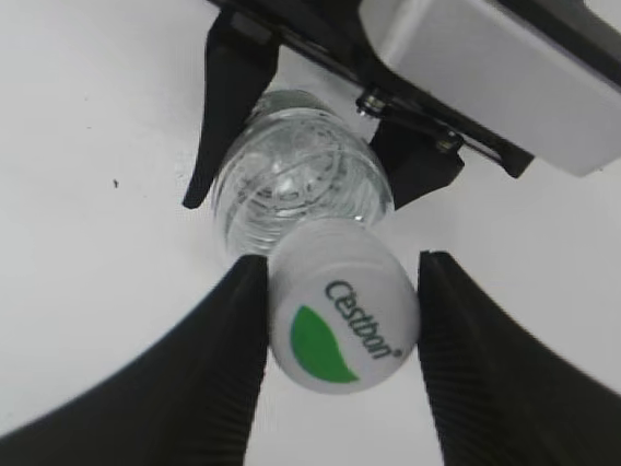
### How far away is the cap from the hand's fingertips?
~0.8 inches

